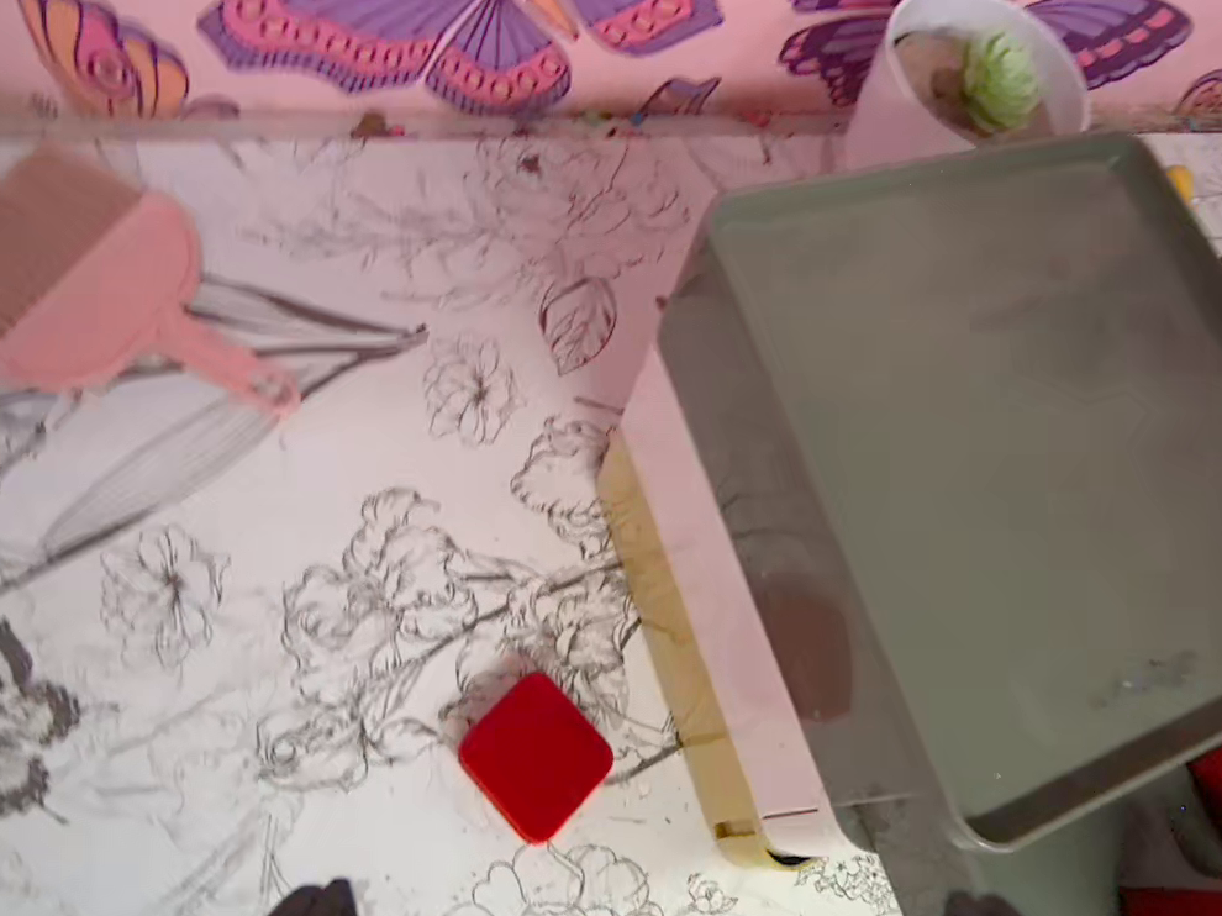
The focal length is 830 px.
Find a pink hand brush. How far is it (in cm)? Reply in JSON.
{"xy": [54, 283], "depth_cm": 43.3}
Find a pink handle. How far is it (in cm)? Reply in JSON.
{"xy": [194, 345], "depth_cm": 44.1}
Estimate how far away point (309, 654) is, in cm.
39.9
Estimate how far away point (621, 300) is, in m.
0.509
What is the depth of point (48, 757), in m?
0.361
